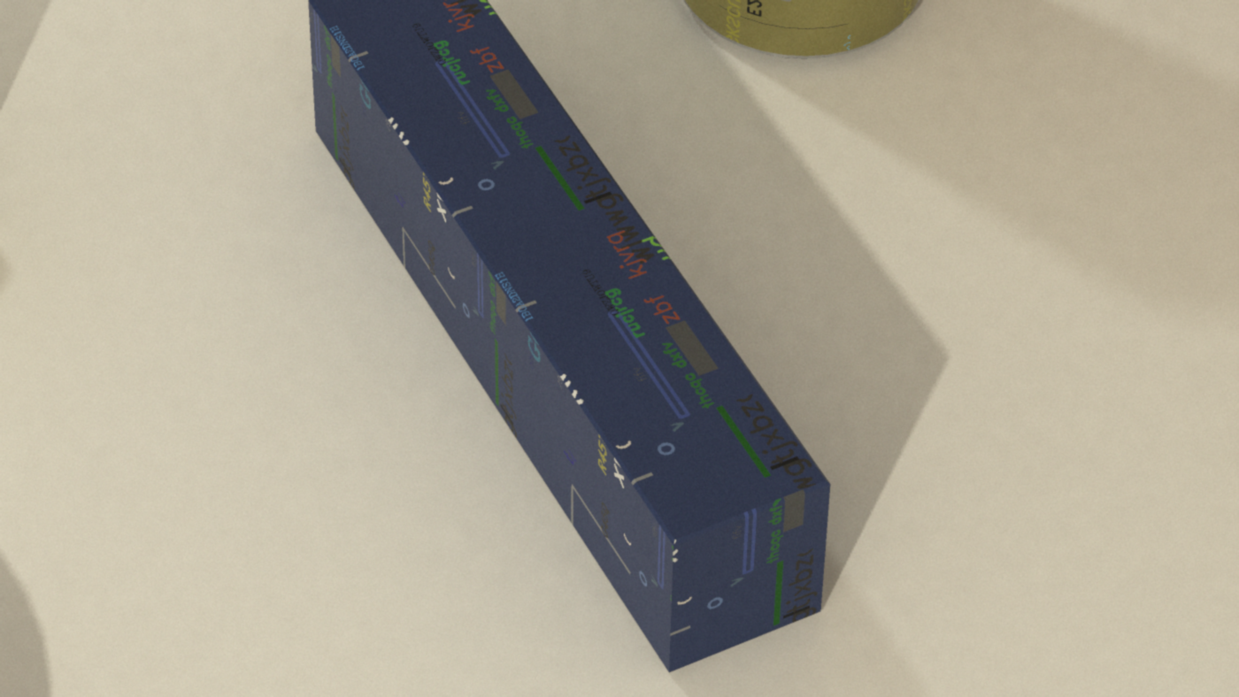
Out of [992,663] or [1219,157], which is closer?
[992,663]

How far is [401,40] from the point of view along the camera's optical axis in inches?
41.91

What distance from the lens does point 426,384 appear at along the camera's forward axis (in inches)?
41.46

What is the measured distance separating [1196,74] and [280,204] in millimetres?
241

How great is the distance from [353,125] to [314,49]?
0.077 ft

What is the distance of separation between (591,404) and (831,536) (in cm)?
7.4

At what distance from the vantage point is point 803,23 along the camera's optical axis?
1115 mm

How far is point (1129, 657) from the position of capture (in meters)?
1.000

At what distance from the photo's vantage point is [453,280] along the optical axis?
1.043 m

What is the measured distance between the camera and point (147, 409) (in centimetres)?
104.7

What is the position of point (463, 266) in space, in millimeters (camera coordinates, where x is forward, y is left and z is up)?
(1032, 37, 19)

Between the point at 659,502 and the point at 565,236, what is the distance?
8.4 centimetres

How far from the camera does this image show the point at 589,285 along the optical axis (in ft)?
3.316

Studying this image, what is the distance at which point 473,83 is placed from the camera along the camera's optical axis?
3.460ft

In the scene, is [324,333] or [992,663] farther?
[324,333]

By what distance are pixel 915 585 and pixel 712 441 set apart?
0.068m

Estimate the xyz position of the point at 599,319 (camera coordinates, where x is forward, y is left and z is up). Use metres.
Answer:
(1.004, 0.005, 0.007)

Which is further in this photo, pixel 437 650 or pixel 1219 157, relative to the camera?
pixel 1219 157

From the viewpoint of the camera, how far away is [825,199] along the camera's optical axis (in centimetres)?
109.6

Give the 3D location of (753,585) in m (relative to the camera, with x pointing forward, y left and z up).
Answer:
(0.986, -0.031, -0.054)

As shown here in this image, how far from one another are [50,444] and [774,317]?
180 mm
